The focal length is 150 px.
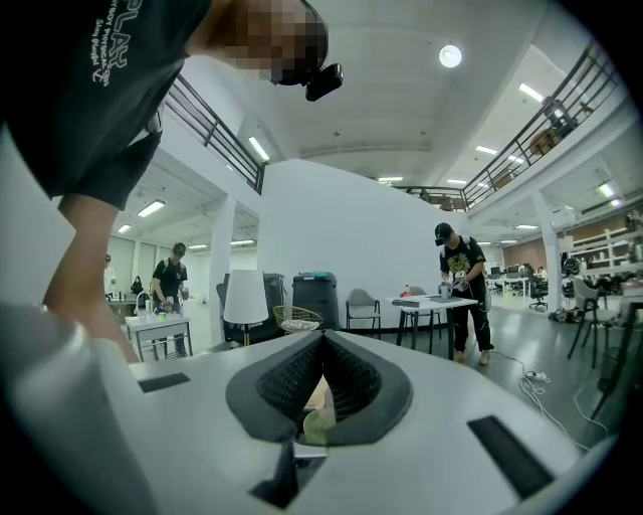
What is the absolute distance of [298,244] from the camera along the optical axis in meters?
2.727

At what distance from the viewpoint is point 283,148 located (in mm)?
4169

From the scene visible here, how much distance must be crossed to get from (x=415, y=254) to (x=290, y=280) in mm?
2243

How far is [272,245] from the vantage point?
282.4 cm

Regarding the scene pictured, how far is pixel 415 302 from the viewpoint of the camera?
1049mm

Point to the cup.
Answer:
(314,427)

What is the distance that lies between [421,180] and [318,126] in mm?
5311

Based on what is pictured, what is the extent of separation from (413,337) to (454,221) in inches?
101.15

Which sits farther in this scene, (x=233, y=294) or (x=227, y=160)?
(x=227, y=160)

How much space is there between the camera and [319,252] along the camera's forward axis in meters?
2.640

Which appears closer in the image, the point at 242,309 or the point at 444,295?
the point at 242,309

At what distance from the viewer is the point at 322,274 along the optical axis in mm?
1819

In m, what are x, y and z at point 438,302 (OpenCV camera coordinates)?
(0.998, 0.400, 1.097)

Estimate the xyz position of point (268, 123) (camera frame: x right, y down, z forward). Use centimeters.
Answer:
(-147.3, -359.8, 319.6)

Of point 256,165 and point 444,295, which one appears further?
point 256,165

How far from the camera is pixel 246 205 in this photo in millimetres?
2552

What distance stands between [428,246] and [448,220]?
0.736 metres

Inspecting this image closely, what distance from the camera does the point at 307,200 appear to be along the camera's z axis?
280.8 centimetres
